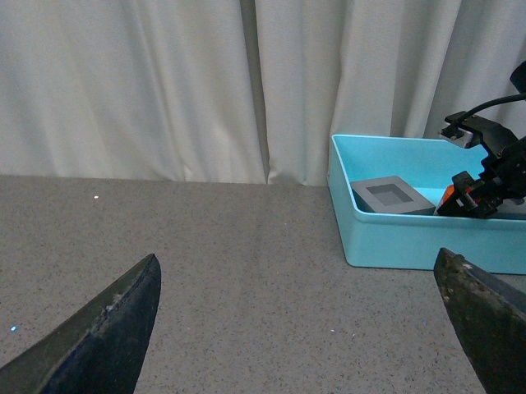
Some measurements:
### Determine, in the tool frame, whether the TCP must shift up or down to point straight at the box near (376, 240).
Down.

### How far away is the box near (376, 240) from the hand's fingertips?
13.9in.

